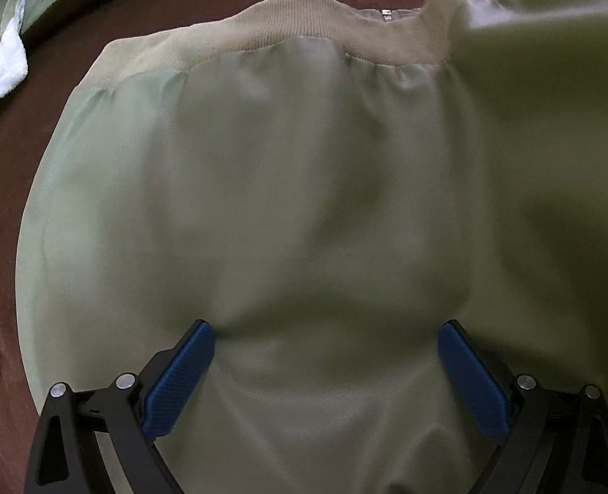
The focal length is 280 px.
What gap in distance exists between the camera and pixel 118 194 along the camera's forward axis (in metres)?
0.129

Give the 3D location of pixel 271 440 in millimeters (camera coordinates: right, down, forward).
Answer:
(-15, 80, 95)

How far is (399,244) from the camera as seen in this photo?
10.9 centimetres

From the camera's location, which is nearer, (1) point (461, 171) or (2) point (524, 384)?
(2) point (524, 384)

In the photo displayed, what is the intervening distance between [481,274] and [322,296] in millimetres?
71

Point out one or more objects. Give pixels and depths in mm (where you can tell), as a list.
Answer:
- light green jacket [302, 199]: 115 mm
- tan ribbed hem [285, 22]

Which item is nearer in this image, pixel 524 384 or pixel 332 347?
pixel 524 384

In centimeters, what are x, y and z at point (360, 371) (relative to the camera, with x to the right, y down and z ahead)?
(2.2, 5.1, 10.4)

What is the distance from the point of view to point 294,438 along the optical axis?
0.095 meters

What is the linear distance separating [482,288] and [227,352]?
0.376 feet

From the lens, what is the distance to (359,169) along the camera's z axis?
4.59 inches

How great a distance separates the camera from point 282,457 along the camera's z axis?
0.300 ft

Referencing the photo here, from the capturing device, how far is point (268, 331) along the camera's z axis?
11.0 cm

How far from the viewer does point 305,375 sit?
4.13 inches

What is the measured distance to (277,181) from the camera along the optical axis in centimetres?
11.8

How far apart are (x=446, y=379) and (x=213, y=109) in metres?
0.175

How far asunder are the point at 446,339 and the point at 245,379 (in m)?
0.084
